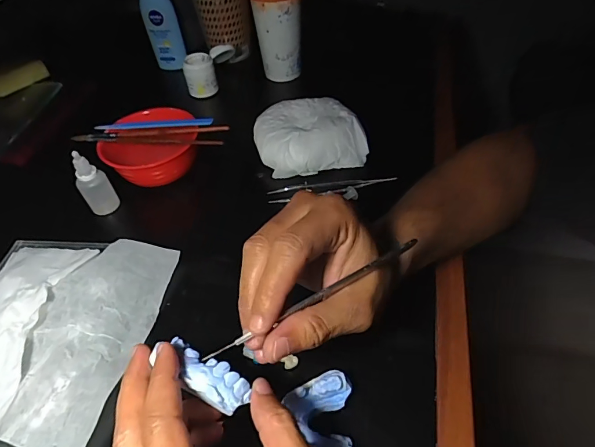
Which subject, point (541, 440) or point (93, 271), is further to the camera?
point (541, 440)

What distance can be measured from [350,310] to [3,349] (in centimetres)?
28.2

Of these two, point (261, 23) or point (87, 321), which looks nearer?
point (87, 321)

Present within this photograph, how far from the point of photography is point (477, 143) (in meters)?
0.38

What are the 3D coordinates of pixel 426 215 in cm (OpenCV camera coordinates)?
(9.9, -0.6, 31.1)

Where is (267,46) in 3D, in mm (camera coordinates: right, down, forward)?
(-43, -251, 575)

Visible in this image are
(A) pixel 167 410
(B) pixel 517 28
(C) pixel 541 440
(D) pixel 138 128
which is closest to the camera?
(A) pixel 167 410

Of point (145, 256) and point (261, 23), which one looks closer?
point (145, 256)

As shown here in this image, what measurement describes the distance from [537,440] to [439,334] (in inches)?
13.51

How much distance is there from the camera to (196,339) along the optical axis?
0.34m

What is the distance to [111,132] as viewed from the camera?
45.7 cm

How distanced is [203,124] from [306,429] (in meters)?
0.33

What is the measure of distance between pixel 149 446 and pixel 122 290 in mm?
203

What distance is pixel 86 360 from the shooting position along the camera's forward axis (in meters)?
0.32

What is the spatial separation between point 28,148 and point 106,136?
202 millimetres

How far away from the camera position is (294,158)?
44.6cm

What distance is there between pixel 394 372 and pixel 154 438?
0.18m

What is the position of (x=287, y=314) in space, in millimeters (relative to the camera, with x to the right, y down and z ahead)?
(-5, 49, 218)

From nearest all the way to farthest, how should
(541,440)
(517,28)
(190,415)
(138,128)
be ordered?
(190,415) → (138,128) → (541,440) → (517,28)

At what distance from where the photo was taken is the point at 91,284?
0.36 m

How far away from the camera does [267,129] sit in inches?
18.51

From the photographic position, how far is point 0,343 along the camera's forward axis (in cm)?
32.1

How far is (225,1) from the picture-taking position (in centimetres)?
59.1
